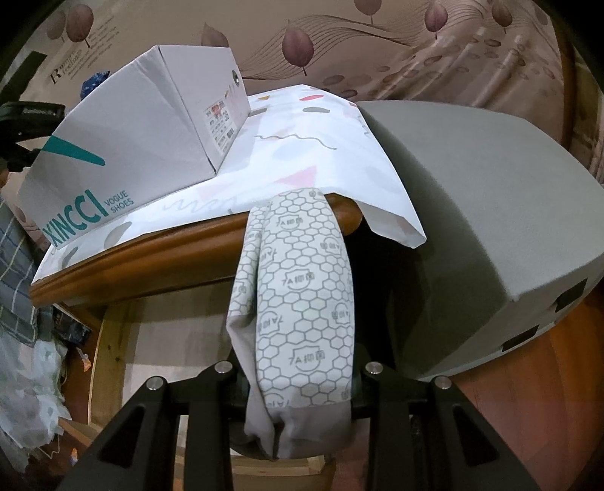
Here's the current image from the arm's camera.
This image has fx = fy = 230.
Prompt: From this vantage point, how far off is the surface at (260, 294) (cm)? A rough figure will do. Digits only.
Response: 8

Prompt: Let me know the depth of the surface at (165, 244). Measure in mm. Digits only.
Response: 129

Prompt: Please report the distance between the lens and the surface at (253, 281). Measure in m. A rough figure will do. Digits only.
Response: 0.09

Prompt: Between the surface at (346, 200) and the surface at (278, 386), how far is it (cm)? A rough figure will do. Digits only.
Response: 10

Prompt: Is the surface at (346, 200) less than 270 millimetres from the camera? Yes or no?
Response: Yes

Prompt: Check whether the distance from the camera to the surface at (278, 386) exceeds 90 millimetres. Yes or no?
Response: No

